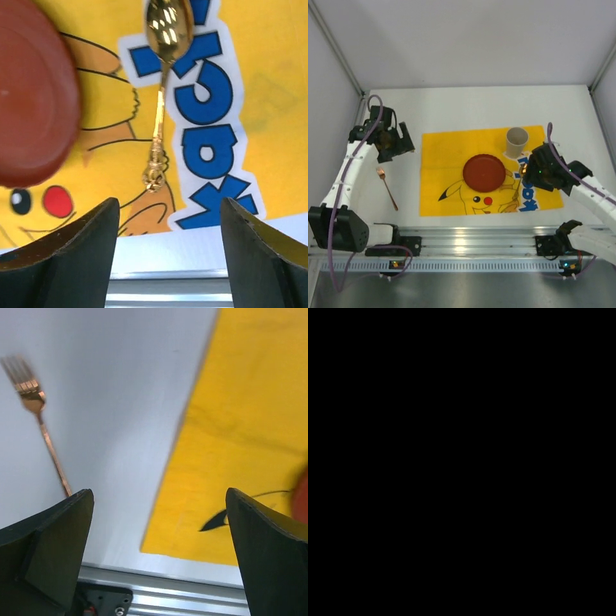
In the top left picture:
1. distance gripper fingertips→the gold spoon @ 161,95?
My estimate: 0.103m.
